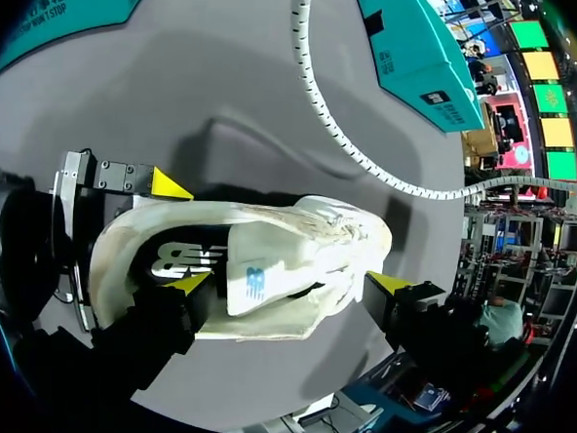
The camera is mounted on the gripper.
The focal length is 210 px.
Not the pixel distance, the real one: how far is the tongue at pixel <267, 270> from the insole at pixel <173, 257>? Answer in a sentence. Going straight from the tongue at pixel <267, 270> to the insole at pixel <173, 257> covers 0.071 metres.
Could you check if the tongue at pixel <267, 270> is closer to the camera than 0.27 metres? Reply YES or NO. YES
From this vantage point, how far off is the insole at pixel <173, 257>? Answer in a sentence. The insole at pixel <173, 257> has a depth from the camera of 0.133 metres.
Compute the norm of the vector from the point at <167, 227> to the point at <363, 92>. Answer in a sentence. The Euclidean distance from the point at <167, 227> to the point at <363, 92> measures 0.318 metres.
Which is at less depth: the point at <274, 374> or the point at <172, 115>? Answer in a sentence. Comparing the point at <274, 374> with the point at <172, 115>, the nearer to the camera is the point at <172, 115>.
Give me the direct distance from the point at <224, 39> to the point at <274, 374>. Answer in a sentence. The real-world distance between the point at <224, 39> and the point at <274, 374> is approximately 0.440 metres.
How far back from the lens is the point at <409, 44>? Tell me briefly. The point at <409, 44> sits 0.202 metres from the camera.
